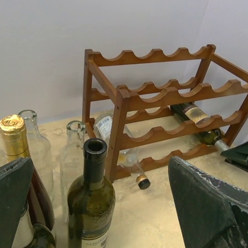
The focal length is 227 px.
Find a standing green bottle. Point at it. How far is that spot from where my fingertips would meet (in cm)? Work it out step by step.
Where the fingertips would meet: pixel (99, 162), depth ≈ 14.8 cm
Standing green bottle: pixel (92, 201), depth ≈ 31.9 cm
Ahead = object depth - fingertip depth = 31.9 - 14.8 = 17.1 cm
Right of the fingertips ≈ -1.8 cm
Down from the fingertips ≈ 8.5 cm
Total distance = √(ahead² + right² + down²) = √(17.1² + (-1.8)² + 8.5²) = 19.2 cm
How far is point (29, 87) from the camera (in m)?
0.654
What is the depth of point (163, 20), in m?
0.737
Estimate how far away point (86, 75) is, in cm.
61.5
